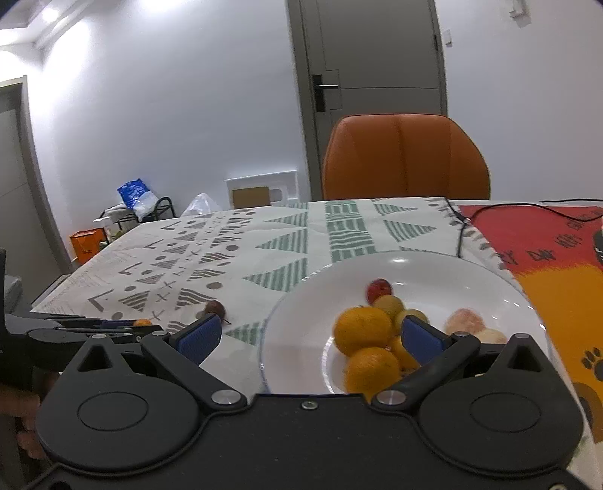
Check whether the point at <229, 224> lies at a greater depth than the point at <381, 405>.
1. Yes 2. No
Answer:
1.
Check whether the point at <125, 162> lies at a greater depth than the point at <322, 51>.
1. Yes 2. No
Answer:
1.
Check whether the point at <454, 66> lies at a greater depth than the point at <97, 139>.
1. No 2. Yes
Answer:
1.
